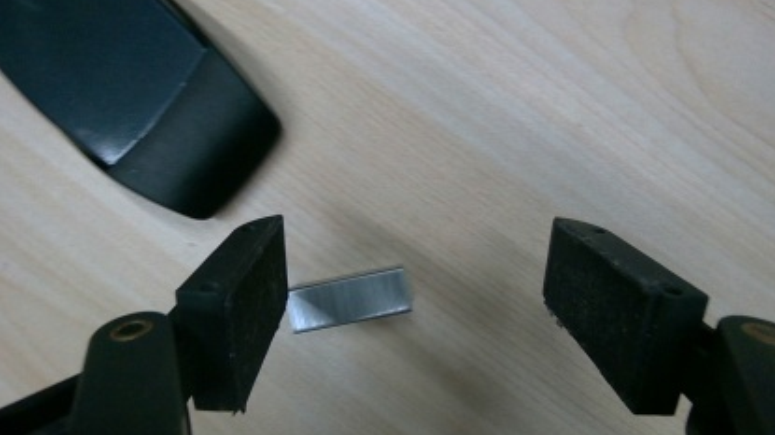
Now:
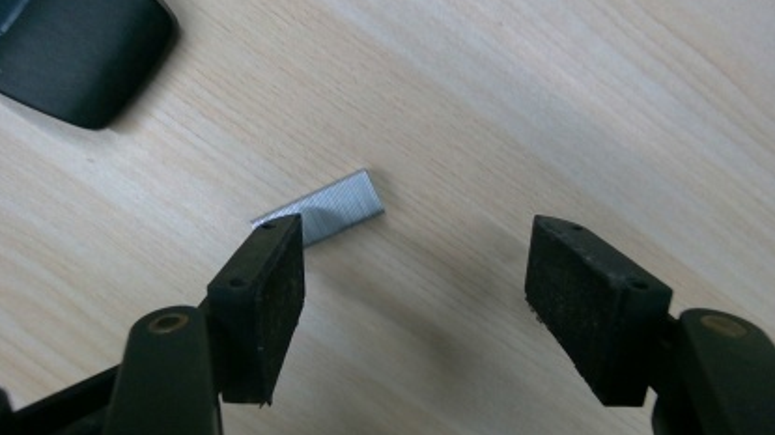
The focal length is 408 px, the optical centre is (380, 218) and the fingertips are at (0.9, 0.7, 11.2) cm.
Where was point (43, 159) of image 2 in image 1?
[149, 243]
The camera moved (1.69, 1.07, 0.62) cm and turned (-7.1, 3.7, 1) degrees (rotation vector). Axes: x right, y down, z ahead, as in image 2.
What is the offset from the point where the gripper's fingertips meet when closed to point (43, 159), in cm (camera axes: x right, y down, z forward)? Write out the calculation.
In image 1: (149, 243)
Lens distortion: small
Corrected for the turn = (149, 243) rotated by (7.1, -3.7, -1) degrees = (113, 197)
Shift in x = 113 - 43 = 70 px
Pixels from centre = 113 - 380 = -267 px
Depth = (focal length · move right - pixels from centre · move ahead) / shift = (408 · 1.69 - (-267) · 0.62) / 70 = (689.52 - (-165.54)) / 70 = 855.06 / 70 = 12.2 cm
Right of the camera = (x - centre x) · depth / focal length = (43 - 380) · 12.2 / 408 = -10.1 cm
Down from the camera = (y - centre y) · depth / focal length = (159 - 218) · 12.2 / 408 = -1.8 cm
From the fingertips = (right, down, depth) - fingertips = (-10.1, -1.8, 12.2) - (0.9, 0.7, 11.2) = (-11.0, -2.5, 1.0) cm
If I closed now, would that point be between the fingertips? no
